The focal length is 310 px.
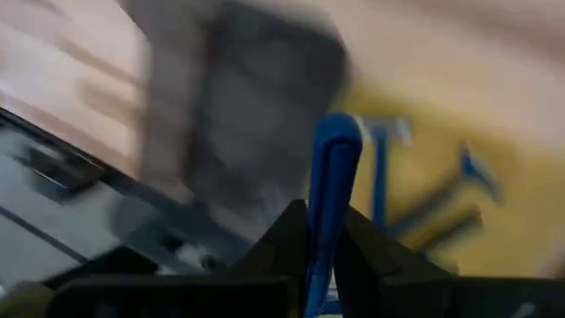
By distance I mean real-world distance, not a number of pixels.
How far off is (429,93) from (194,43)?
188 mm

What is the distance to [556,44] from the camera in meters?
0.179

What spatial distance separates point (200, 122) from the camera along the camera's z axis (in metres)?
0.284

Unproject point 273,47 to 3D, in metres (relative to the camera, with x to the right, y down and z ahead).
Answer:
(-0.007, -0.085, 0.238)

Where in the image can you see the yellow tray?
(520, 177)

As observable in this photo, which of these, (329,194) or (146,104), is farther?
(146,104)

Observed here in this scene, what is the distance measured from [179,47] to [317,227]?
0.238 meters

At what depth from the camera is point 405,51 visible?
0.208 meters

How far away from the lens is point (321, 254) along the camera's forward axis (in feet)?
0.276

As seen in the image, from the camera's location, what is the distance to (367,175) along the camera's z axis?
0.809 ft

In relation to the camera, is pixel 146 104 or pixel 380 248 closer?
pixel 380 248

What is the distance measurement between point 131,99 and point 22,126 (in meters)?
0.175

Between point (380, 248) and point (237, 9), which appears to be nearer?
point (380, 248)

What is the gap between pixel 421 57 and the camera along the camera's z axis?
0.205 m

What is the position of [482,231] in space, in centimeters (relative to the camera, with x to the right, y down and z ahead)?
(15.0, 5.4, 22.9)

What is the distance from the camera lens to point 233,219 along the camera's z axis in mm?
310

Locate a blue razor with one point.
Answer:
[331,167]

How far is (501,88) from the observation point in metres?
0.196

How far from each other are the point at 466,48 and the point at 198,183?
0.818 feet
